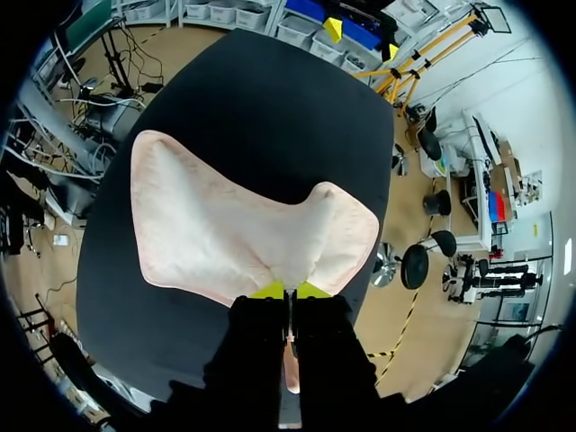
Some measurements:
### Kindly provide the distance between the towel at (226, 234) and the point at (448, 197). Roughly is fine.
roughly 211cm

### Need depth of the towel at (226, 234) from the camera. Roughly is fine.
roughly 33cm

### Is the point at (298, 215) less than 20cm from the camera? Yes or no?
no

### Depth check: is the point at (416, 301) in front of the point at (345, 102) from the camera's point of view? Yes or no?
no

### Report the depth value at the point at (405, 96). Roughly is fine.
roughly 166cm

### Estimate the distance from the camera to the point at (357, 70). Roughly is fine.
roughly 136cm

